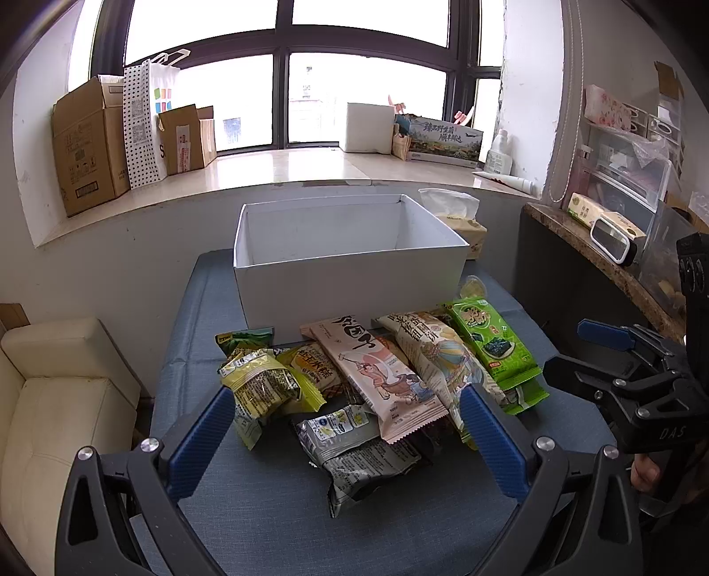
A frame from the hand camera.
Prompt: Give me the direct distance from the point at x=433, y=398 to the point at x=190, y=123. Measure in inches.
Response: 34.5

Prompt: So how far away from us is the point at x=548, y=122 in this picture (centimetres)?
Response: 49.9

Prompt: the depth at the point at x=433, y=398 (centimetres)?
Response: 23.1

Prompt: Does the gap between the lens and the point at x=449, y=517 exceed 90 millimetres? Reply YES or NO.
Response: YES

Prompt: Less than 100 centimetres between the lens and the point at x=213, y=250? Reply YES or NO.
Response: YES

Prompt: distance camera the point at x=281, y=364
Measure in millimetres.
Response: 252

